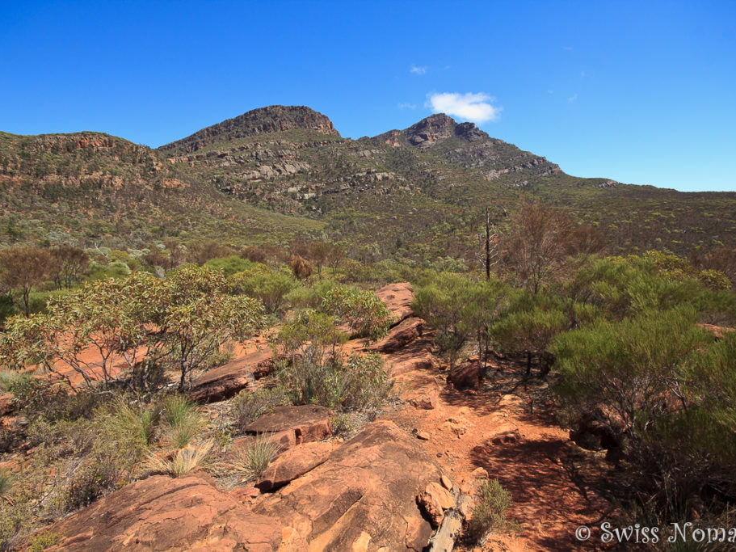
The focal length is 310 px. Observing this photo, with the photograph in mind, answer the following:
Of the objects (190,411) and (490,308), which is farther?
(490,308)

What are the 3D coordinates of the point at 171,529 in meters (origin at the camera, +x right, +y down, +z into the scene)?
(-1.78, 2.30, 2.76)

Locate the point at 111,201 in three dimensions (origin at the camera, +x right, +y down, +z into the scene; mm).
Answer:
(-37123, -10714, 43864)

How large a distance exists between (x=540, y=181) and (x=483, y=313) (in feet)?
259

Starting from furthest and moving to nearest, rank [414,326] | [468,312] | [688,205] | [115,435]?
[688,205] → [414,326] → [468,312] → [115,435]

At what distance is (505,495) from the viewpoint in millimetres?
3985

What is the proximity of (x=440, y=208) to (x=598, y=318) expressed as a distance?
52.9 meters

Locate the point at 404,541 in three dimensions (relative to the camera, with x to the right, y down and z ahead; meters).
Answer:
(0.37, 2.71, 3.18)

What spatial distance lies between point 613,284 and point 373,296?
23.9 feet

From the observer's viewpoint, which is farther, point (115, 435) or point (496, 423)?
point (496, 423)

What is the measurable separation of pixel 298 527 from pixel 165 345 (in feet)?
19.4

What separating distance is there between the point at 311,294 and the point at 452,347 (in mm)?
6442

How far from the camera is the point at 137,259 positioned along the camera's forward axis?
2428cm

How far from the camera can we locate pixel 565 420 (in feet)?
19.8

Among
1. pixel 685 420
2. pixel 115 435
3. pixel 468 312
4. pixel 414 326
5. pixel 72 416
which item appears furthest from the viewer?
pixel 414 326

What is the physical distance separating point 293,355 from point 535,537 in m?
6.03

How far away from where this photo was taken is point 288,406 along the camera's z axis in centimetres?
613

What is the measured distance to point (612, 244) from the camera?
31.4 m

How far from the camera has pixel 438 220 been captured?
50.3 meters

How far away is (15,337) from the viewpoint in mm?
5385

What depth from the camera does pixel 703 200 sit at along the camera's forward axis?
46.0m

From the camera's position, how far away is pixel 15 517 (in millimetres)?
3295

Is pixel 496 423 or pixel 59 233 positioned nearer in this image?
pixel 496 423
